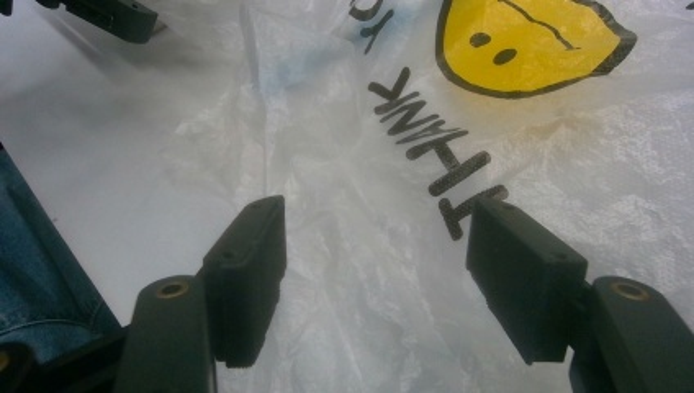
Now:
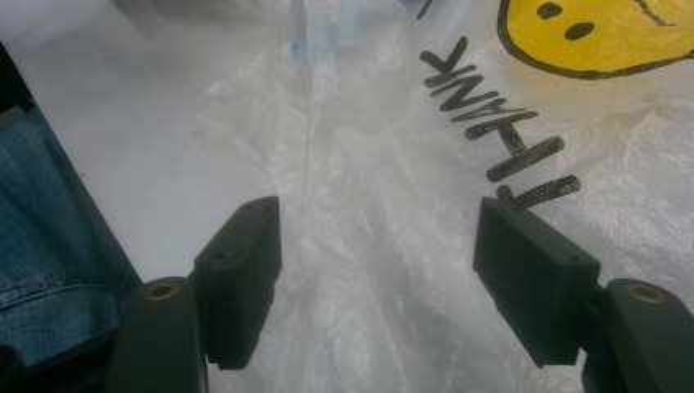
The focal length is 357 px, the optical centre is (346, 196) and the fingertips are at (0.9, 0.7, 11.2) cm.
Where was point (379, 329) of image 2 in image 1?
[338, 341]
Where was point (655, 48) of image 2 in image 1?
[566, 68]
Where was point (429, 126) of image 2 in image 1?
[378, 150]
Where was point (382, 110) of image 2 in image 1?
[333, 138]
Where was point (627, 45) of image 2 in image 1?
[544, 67]
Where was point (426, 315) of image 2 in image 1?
[379, 324]
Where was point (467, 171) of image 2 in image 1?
[411, 188]
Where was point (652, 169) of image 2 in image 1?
[566, 174]
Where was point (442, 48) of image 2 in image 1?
[388, 78]
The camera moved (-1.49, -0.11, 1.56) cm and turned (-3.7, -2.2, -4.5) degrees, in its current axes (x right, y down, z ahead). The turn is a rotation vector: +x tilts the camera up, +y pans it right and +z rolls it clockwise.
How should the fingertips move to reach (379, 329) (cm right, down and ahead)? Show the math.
Same point in image 1: (338, 341)
Lens distortion: small
With the camera's turn undone = (338, 341) rotated by (3.7, 2.2, 4.5) degrees = (342, 314)
Shift in x = 342 − 379 = -37 px
Pixels from centre = 342 − 346 = -4 px
Depth = (focal length × move right − pixels from centre × move ahead) ÷ shift = (357 × (-1.49) − (-4) × 1.56) ÷ (-37) = (-531.93 − (-6.24)) ÷ (-37) = -525.69 ÷ (-37) = 14.2 cm
Right of the camera = (x − centre x) × depth ÷ focal length = (379 − 346) × 14.2 ÷ 357 = 1.3 cm
Down from the camera = (y − centre y) × depth ÷ focal length = (329 − 196) × 14.2 ÷ 357 = 5.3 cm
Offset = (right, down, depth) − fingertips = (1.3, 5.3, 14.2) − (0.9, 0.7, 11.2) = (0.4, 4.6, 3.0) cm
Is that point where the fingertips would close? no
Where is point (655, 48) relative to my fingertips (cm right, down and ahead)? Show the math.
Same point in image 1: (566, 68)
Lens distortion: small
With the camera's turn undone = (566, 68) rotated by (3.7, 2.2, 4.5) degrees = (602, 57)
Shift in x = 602 − 655 = -53 px
Pixels from centre = 602 − 346 = 256 px
Depth = (focal length × move right − pixels from centre × move ahead) ÷ shift = (357 × (-1.49) − 256 × 1.56) ÷ (-53) = (-531.93 − 399.36) ÷ (-53) = -931.29 ÷ (-53) = 17.6 cm
Right of the camera ≈ 15.4 cm
Down from the camera ≈ -7.4 cm
Offset = (right, down, depth) − fingertips = (15.4, -7.4, 17.6) − (0.9, 0.7, 11.2) = (14.5, -8.1, 6.4) cm
Is that point where the fingertips would close? no
